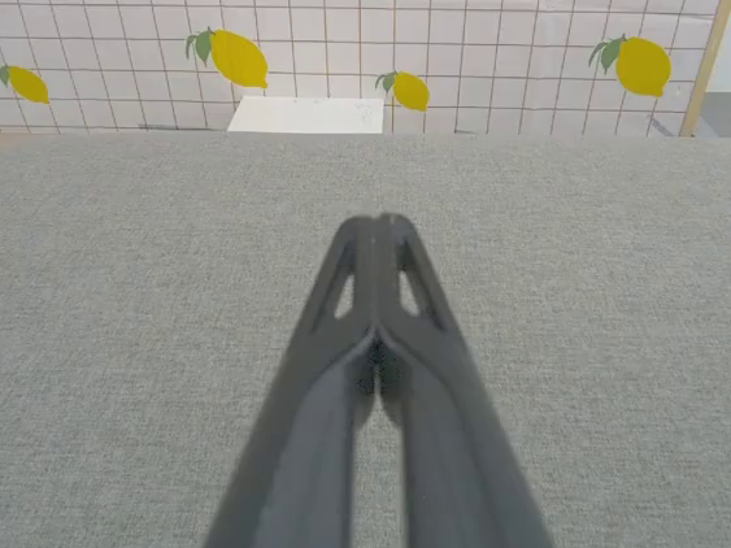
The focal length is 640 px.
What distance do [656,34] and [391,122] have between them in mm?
394

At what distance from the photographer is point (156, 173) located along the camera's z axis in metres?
0.403

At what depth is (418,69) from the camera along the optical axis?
0.898m

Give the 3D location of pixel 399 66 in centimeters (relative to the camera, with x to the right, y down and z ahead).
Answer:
(4.9, -30.4, 89.7)

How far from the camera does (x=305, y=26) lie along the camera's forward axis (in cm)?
86.0

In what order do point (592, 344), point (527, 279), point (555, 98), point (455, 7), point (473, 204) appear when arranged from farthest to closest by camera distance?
point (555, 98) → point (455, 7) → point (473, 204) → point (527, 279) → point (592, 344)

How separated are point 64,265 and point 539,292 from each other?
24.6cm

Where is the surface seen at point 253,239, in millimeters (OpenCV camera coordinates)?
(-61, -20, 345)

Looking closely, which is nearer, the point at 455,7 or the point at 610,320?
the point at 610,320

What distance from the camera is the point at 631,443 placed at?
0.249m

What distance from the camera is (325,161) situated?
0.411m

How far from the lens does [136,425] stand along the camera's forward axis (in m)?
0.259

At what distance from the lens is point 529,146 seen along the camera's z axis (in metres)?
0.425

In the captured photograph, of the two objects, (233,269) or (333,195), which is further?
(333,195)

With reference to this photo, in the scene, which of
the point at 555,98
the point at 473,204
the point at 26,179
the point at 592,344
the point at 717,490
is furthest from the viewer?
the point at 555,98

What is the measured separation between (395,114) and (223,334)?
721 mm

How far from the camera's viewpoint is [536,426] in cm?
25.5

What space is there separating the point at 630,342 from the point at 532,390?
2.12 inches

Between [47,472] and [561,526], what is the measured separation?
18.7 cm

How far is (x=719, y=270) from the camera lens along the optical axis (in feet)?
1.048

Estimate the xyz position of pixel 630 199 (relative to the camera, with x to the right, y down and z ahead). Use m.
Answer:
(0.155, -0.044, 0.371)

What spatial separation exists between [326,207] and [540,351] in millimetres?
149

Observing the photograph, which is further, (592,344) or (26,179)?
(26,179)
